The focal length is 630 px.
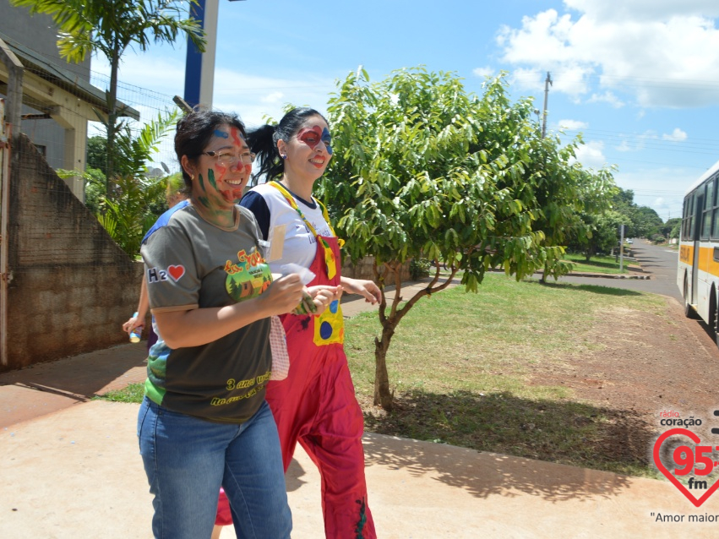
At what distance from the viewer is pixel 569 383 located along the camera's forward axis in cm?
687

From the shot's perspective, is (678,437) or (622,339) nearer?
(678,437)

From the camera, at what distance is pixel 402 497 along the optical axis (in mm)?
3535

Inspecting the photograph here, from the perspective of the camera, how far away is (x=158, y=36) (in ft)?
25.1

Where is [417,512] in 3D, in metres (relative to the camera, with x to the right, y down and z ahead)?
(0.31, 1.29, 3.35)

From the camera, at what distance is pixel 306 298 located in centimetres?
194

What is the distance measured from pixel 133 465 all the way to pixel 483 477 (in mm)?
2108

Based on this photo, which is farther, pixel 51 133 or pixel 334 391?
pixel 51 133

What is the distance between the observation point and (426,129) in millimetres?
4421

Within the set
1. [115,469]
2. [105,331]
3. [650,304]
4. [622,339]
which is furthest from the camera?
[650,304]

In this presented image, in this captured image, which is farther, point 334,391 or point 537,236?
point 537,236

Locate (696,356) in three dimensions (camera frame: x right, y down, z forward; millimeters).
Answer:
(4818, 1249, 8931)

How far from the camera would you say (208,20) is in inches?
270

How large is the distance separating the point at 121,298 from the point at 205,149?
5.64 meters

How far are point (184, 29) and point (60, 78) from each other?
179 centimetres

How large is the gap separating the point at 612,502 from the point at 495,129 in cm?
272

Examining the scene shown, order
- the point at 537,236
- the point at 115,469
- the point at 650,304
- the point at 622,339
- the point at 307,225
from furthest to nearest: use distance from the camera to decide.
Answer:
the point at 650,304
the point at 622,339
the point at 537,236
the point at 115,469
the point at 307,225

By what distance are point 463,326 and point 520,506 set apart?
6.99 meters

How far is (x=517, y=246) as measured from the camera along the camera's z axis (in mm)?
4300

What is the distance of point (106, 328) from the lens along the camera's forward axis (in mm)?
6922

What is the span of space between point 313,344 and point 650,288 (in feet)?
72.8

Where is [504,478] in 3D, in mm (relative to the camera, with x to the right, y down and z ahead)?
(896, 1289, 3876)

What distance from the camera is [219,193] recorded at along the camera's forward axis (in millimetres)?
1931
